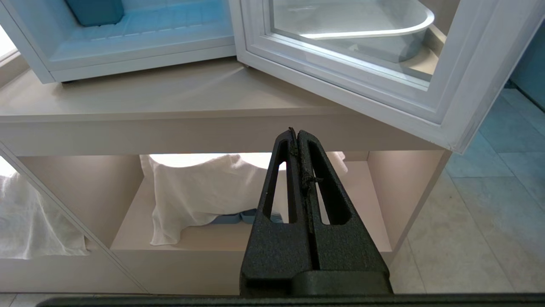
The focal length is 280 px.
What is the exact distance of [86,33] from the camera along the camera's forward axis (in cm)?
53.3

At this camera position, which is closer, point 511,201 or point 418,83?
point 418,83

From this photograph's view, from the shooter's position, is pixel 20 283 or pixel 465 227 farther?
pixel 465 227

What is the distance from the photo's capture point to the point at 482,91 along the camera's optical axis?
252mm

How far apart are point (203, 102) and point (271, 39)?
145 millimetres

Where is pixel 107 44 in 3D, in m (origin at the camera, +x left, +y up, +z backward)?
(0.298, 0.195, -0.494)

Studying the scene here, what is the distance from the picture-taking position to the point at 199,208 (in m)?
0.781

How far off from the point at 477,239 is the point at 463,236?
0.057 metres

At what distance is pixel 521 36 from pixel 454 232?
127.6 centimetres

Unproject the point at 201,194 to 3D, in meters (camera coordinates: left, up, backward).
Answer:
(0.195, -0.109, -0.753)

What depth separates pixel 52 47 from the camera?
0.472 m

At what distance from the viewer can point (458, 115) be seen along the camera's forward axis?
280 mm

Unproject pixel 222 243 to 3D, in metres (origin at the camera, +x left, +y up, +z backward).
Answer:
(0.151, -0.264, -0.814)

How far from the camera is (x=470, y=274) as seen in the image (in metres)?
1.115

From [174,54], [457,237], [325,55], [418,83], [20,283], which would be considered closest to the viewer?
[418,83]

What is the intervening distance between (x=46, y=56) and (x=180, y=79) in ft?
0.713

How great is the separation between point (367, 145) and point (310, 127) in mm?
111

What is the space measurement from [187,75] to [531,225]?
1602mm

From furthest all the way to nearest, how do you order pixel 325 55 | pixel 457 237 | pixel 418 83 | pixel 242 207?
pixel 457 237 → pixel 242 207 → pixel 325 55 → pixel 418 83

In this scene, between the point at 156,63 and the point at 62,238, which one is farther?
the point at 62,238

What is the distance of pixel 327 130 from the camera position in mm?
454

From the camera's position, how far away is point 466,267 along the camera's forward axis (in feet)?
3.719

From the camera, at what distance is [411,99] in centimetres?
32.0
